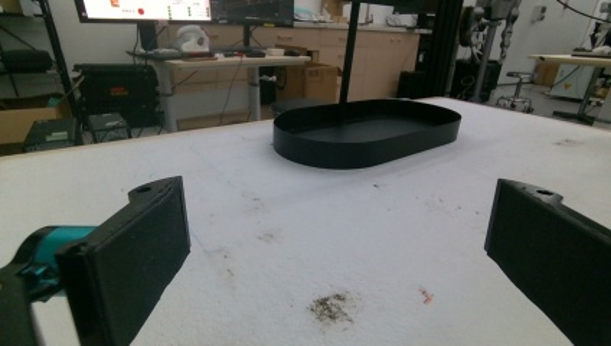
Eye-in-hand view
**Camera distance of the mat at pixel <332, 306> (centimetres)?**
Looks like 16.8 centimeters.

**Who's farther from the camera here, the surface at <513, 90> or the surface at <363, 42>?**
The surface at <513, 90>, by depth.

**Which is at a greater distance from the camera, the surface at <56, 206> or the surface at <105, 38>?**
My answer is the surface at <105, 38>.

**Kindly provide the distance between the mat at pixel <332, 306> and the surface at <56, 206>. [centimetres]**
That's roughly 22.7 centimeters.

